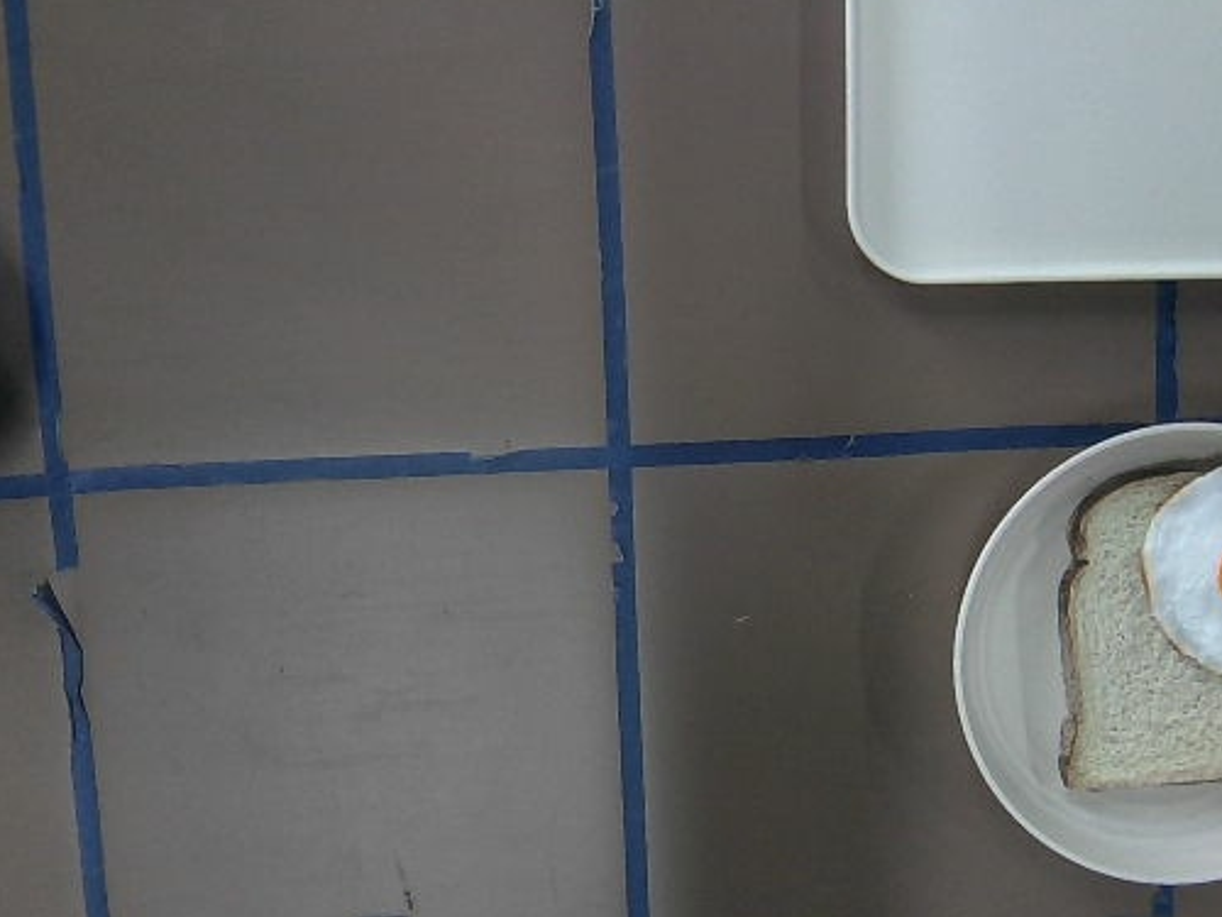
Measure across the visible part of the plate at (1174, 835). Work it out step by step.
Actual size ≈ 19.9 cm
Edges: (1182, 424), (1182, 881)
Size in the image = 881 - 424 = 457 px
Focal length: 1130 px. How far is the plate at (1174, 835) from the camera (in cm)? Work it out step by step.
Distance from the camera = focal length * actual size / size in the image = 1130 * 19.9 / 457 = 49.2 cm
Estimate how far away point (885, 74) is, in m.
0.477
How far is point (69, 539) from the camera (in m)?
0.489
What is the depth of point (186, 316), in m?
0.481
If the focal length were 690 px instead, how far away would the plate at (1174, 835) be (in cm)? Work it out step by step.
Distance from the camera = focal length * actual size / size in the image = 690 * 19.9 / 457 = 30.0 cm
